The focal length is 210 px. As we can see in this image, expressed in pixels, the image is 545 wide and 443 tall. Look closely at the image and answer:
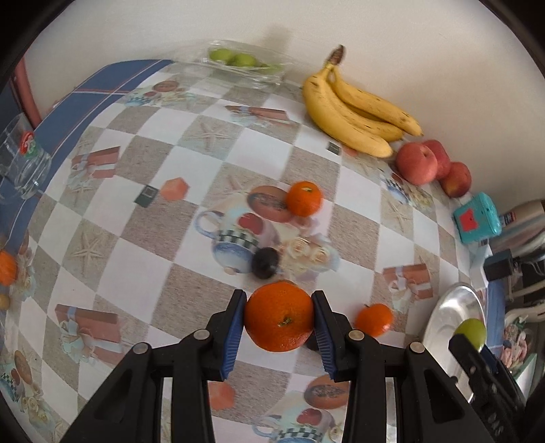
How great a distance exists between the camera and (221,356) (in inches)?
2.60

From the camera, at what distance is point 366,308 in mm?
175

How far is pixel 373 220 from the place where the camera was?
0.764 ft

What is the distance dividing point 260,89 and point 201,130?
0.15 meters

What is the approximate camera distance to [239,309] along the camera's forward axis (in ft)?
0.32

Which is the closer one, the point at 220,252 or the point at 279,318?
the point at 279,318

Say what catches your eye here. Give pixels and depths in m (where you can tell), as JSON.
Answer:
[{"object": "clear tray", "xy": [244, 64]}, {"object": "small mandarin", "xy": [373, 319], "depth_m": 0.163}, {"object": "dark plum", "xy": [266, 262], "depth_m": 0.167}, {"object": "patterned table", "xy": [102, 238], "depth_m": 0.156}]

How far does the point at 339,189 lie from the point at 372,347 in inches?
7.92

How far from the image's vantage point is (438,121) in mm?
274

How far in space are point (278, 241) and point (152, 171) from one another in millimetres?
157

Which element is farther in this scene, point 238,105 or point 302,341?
point 238,105

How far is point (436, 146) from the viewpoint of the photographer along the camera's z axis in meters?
0.27

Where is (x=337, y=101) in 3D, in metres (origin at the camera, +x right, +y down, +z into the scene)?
(0.093, -0.210, 0.258)

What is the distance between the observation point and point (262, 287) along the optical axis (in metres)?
0.11

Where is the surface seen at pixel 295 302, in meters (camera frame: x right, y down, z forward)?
(0.009, 0.030, 0.098)

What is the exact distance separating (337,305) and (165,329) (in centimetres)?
15.9

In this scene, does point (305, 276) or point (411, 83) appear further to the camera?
point (411, 83)

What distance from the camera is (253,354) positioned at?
0.519ft
